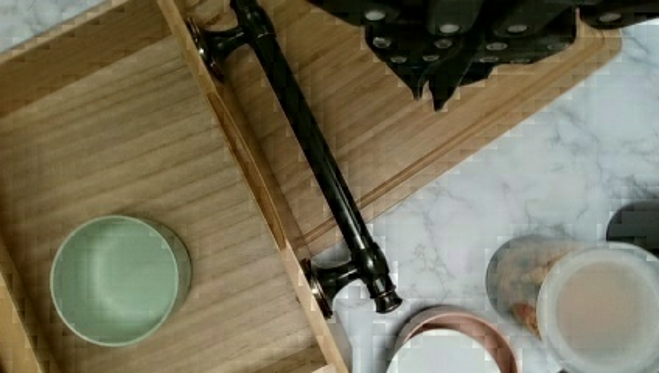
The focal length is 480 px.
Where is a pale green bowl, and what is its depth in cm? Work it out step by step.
Pixel: (120, 274)
Endpoints: (73, 232), (163, 322)
Span in pixels = sqrt((163 - 73)^2 + (322 - 232)^2) = 127 px
Real span: about 11.3 cm
Distance from the camera = focal length * real span / span in pixels = 480 * 11.3 / 127 = 42.7 cm
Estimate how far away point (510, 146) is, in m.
0.493
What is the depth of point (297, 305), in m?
0.457
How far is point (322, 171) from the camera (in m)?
0.405
